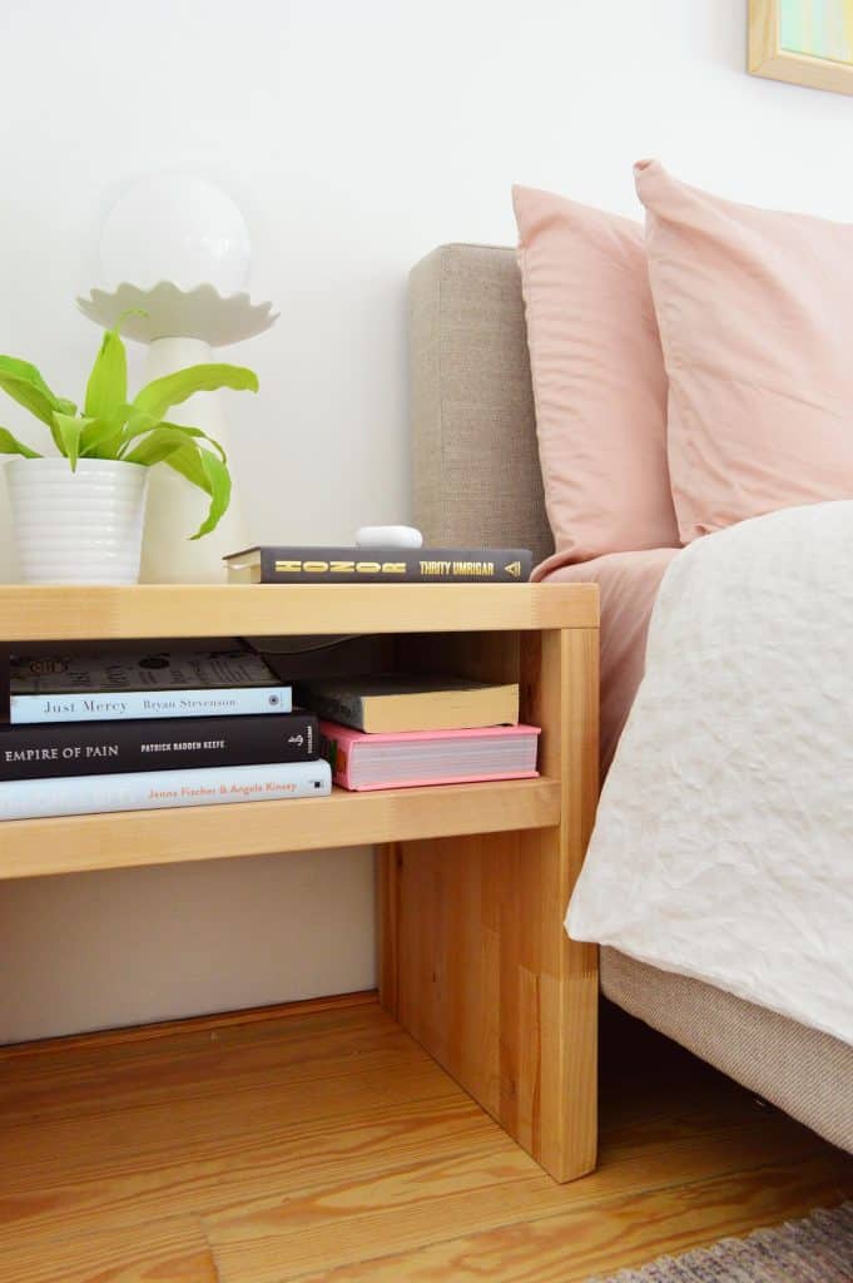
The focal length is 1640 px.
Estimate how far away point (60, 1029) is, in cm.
148.0
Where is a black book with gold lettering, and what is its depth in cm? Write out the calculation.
Pixel: (378, 565)
Edges: (227, 568), (530, 565)
Apparent size = sqrt((530 - 227)^2 + (568 - 565)^2) = 303 px
Real size ≈ 21.8 cm
Distance from the camera = focal length * real size / apparent size = 1640 * 21.8 / 303 = 118.0 cm
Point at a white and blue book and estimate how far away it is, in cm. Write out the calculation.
Pixel: (143, 687)
Edges: (9, 689), (288, 687)
Apparent size = sqrt((288 - 9)^2 + (689 - 687)^2) = 279 px
Real size ≈ 20.3 cm
Distance from the camera = focal length * real size / apparent size = 1640 * 20.3 / 279 = 119.3 cm
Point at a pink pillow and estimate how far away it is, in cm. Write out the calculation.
Pixel: (594, 380)
Edges: (571, 203), (618, 549)
Apparent size = sqrt((618 - 571)^2 + (549 - 203)^2) = 349 px
Real size ≈ 31.4 cm
Distance from the camera = focal length * real size / apparent size = 1640 * 31.4 / 349 = 147.6 cm
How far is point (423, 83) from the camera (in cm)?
160.9
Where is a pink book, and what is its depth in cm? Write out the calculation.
Pixel: (427, 757)
Edges: (327, 757), (535, 754)
Apparent size = sqrt((535 - 327)^2 + (757 - 754)^2) = 208 px
Real size ≈ 15.4 cm
Distance from the camera = focal length * real size / apparent size = 1640 * 15.4 / 208 = 121.4 cm
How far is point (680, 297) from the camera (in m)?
1.404
